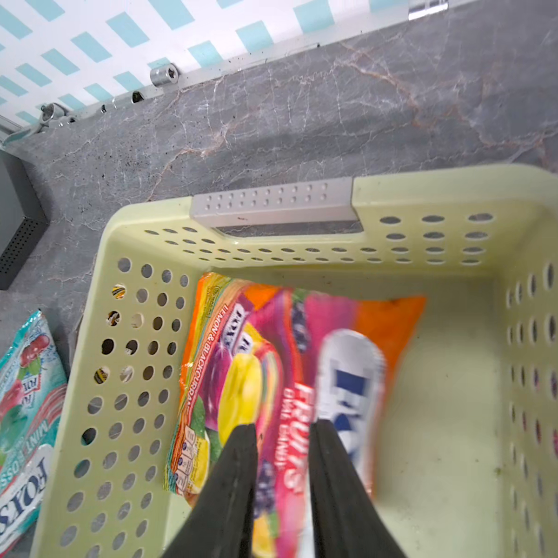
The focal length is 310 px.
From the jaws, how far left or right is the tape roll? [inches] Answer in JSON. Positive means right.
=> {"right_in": -5.3}
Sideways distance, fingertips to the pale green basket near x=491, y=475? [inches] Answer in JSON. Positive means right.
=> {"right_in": 3.8}
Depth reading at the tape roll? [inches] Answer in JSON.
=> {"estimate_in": 13.7}
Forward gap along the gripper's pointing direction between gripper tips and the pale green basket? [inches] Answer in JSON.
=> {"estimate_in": 1.1}
